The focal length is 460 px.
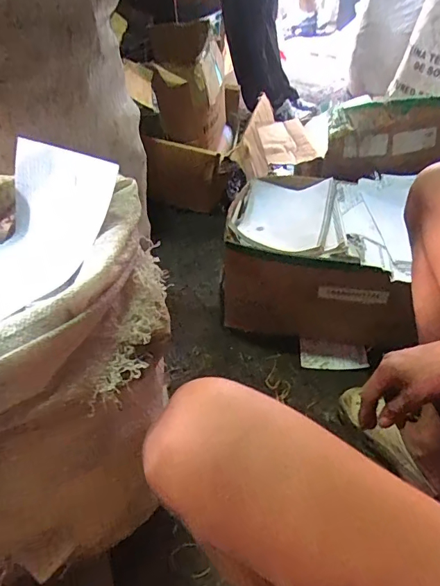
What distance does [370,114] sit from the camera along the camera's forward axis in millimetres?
998

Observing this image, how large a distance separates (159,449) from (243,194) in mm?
751

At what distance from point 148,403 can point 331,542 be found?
265mm

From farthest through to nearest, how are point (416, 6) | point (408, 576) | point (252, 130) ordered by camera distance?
point (416, 6) → point (252, 130) → point (408, 576)

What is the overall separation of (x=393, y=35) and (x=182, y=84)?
90.9 centimetres

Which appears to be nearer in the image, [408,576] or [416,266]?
[408,576]

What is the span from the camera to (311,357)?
0.95 m

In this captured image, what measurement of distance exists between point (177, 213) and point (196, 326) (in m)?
0.40

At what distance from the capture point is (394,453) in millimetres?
741

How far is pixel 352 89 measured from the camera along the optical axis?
1.94 meters

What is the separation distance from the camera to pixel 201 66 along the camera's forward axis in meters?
1.19

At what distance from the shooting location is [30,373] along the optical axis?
35.4 centimetres

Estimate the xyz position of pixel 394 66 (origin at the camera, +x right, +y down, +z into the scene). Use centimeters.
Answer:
(62.2, -80.8, 162.5)

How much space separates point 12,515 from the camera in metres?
0.44

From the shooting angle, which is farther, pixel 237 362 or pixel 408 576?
pixel 237 362

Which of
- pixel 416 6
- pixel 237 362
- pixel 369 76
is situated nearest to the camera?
pixel 237 362

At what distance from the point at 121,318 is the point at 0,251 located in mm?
168

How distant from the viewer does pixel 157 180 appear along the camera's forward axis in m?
1.11

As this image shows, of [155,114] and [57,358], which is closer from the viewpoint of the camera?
[57,358]

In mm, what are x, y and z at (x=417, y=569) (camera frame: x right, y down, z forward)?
(139, 194, 320)

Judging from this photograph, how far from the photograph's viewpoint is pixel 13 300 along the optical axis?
497mm

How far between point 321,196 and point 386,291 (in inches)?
10.23

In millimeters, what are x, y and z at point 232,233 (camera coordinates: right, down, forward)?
(24, -119, 904)
